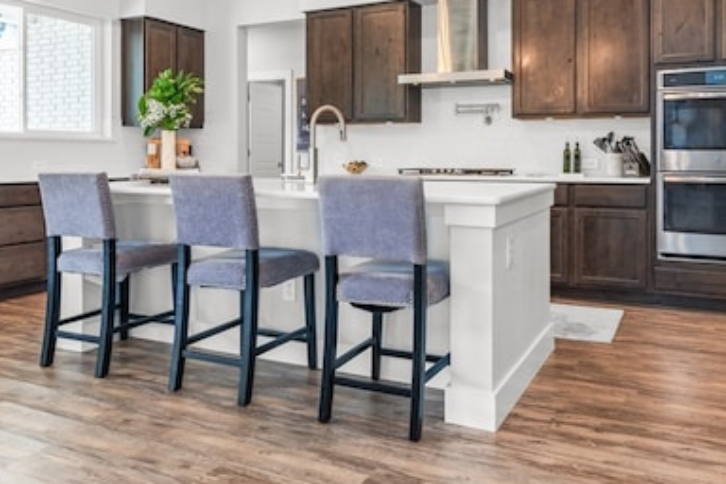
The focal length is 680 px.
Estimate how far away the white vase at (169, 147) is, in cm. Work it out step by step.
Opposite edges: (169, 130), (168, 170)
Real size ≈ 28.8 cm
Size in pixels = √((169 - 168)² + (170 - 130)²) = 40 px
Distance = focal length · real size / size in pixels = 680 · 28.8 / 40 = 489.6 cm
